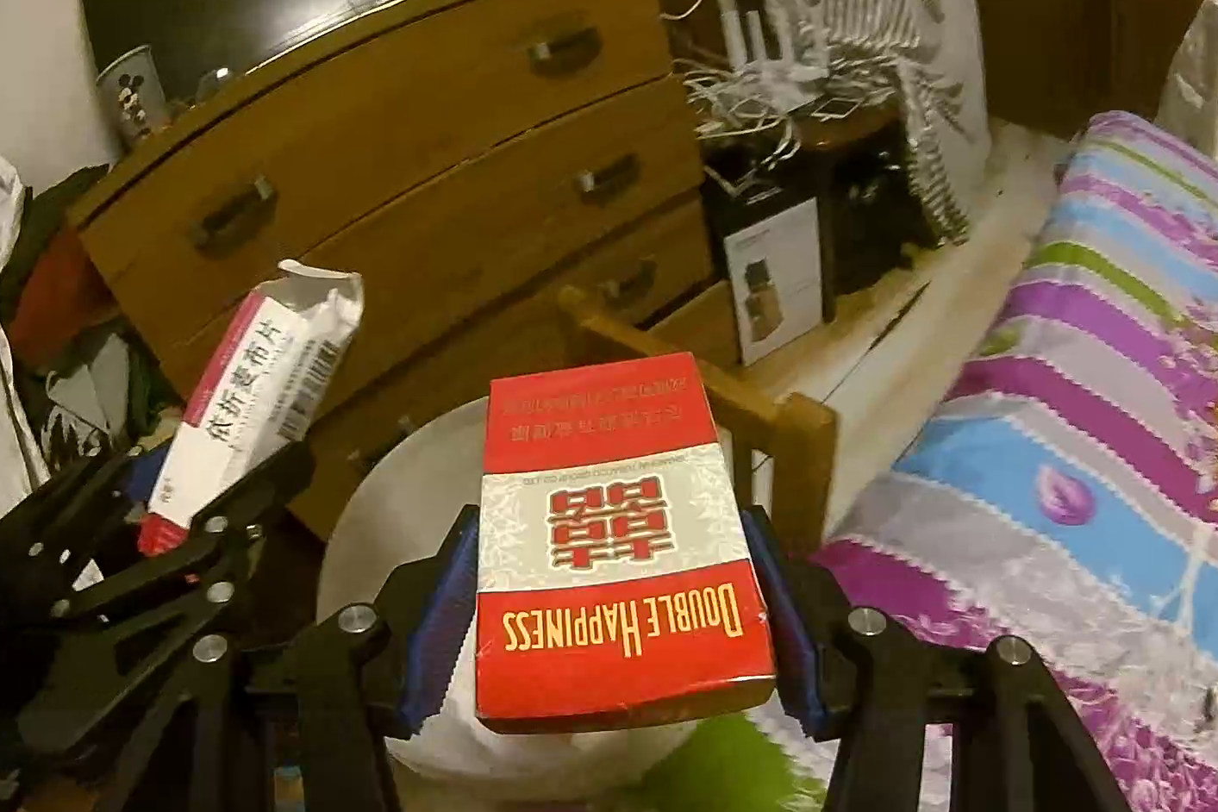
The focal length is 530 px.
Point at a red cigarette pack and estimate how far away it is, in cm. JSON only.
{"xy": [621, 608], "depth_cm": 8.8}
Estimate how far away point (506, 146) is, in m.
0.562
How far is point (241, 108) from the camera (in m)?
0.369
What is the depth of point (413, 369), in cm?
62.1
